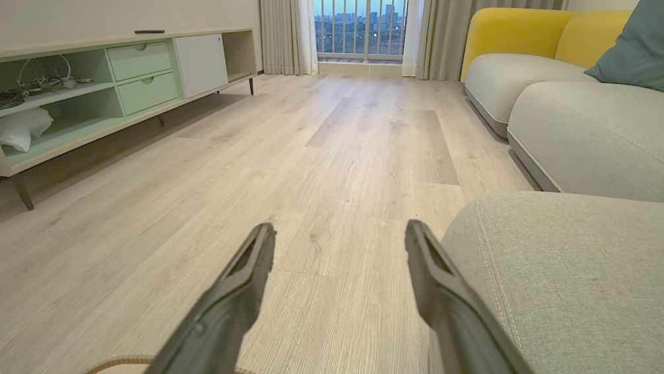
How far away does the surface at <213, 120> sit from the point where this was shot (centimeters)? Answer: 204.8 centimeters
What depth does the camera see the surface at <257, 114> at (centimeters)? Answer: 220.0 centimeters
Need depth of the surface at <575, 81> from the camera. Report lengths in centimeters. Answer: 136.9 centimeters
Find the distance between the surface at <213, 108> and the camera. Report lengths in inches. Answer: 91.1 inches
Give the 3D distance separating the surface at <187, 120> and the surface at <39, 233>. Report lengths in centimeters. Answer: 118.0 centimeters
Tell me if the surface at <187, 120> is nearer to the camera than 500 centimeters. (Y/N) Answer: Y
